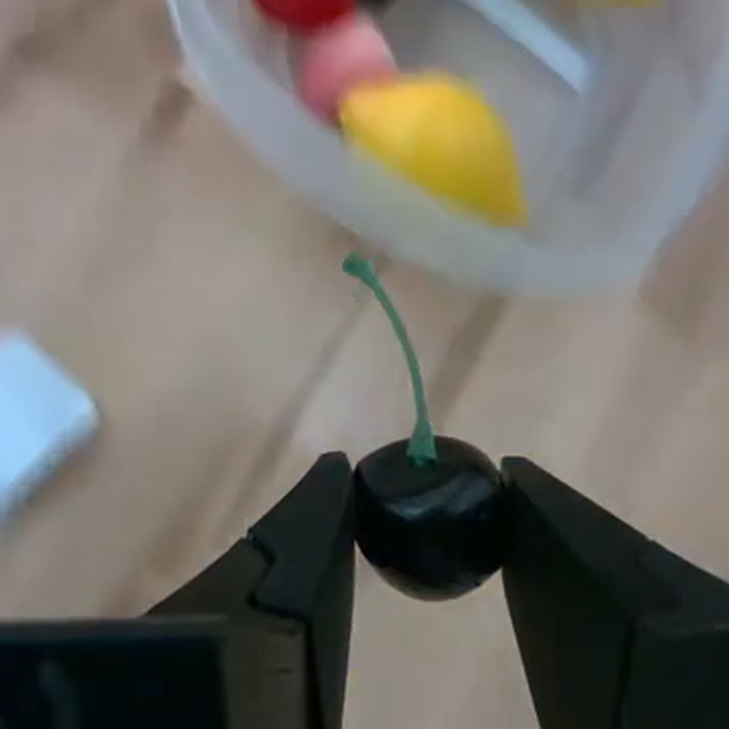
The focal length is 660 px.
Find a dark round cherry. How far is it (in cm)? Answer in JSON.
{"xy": [432, 505], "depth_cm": 9.5}
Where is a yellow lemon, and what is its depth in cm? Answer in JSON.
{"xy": [420, 120], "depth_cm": 22.0}
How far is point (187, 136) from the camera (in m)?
0.275
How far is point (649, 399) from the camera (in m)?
0.315
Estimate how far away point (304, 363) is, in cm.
27.0
